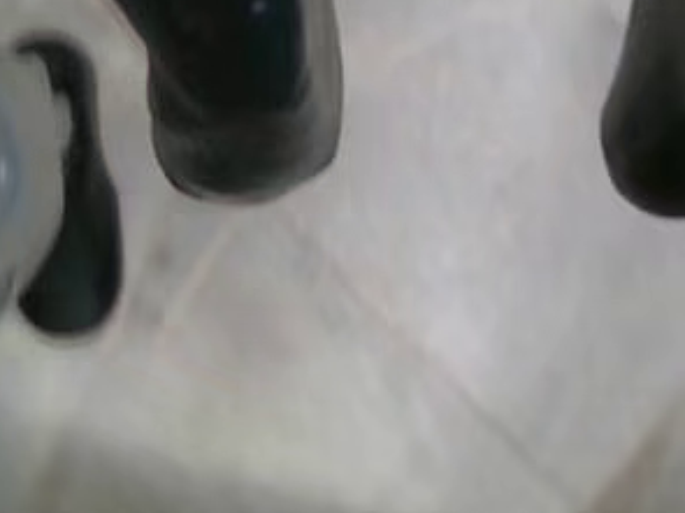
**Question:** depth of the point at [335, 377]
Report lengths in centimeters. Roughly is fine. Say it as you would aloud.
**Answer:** Sixty centimetres

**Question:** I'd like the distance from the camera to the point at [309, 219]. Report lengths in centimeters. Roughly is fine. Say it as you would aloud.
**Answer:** Fifty-nine centimetres

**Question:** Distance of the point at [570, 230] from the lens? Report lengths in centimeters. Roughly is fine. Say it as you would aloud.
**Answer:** Sixty centimetres

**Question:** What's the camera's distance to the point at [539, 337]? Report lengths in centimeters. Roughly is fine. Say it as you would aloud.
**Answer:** Sixty centimetres

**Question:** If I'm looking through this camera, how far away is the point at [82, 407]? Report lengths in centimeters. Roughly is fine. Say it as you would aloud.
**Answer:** Fifty-nine centimetres

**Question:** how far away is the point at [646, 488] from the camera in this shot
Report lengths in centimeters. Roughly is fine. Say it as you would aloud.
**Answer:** Sixty-one centimetres

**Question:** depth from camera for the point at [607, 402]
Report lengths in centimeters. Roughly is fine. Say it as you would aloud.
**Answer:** Sixty-one centimetres

